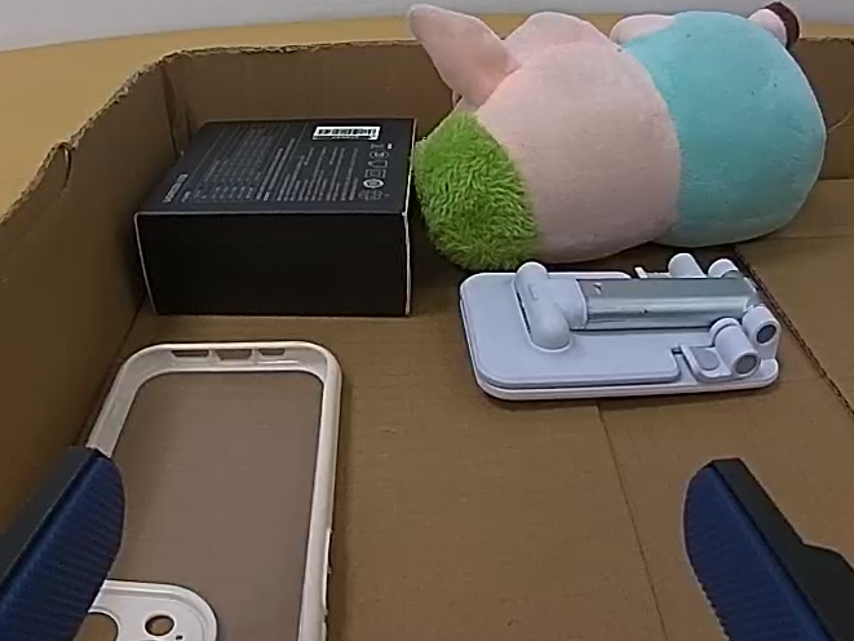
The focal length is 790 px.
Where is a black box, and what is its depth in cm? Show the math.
Location: (288, 230)
Opposite edges: (135, 216), (410, 217)
Size in pixels = sqrt((410 - 135)^2 + (217 - 216)^2) = 275 px
True size ≈ 9.9 cm
Distance from the camera = focal length * true size / size in pixels = 790 * 9.9 / 275 = 28.4 cm
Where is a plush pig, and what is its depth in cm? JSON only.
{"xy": [618, 146], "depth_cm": 28.1}
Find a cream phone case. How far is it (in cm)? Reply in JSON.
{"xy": [211, 508], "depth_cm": 20.6}
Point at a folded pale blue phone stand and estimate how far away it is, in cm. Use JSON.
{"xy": [618, 340], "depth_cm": 25.0}
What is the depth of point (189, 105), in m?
0.365
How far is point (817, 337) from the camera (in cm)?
26.8
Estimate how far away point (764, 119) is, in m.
0.288
